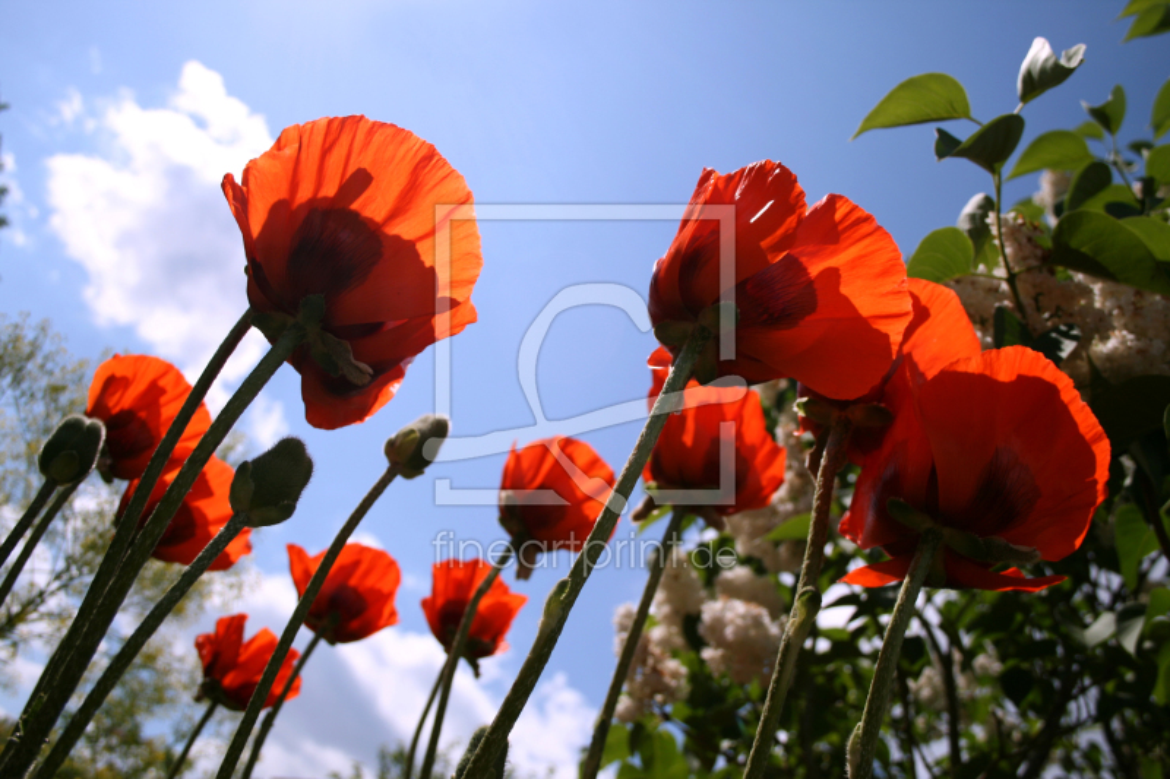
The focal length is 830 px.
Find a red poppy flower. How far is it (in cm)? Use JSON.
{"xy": [359, 252], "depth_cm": 31.1}
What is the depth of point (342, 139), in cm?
30.6
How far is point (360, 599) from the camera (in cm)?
58.6
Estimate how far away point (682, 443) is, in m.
0.519
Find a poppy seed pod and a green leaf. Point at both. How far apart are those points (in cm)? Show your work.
Poppy seed pod: pixel (272, 483), depth ≈ 28.4 cm
Green leaf: pixel (919, 103), depth ≈ 57.9 cm
Gap in the image plane ≈ 41.4 cm
Depth gap = 57.9 − 28.4 = 29.5 cm
Straight-line distance = √(gap in the image plane² + depth gap²) = √(41.4² + 29.5²) = 50.8 cm
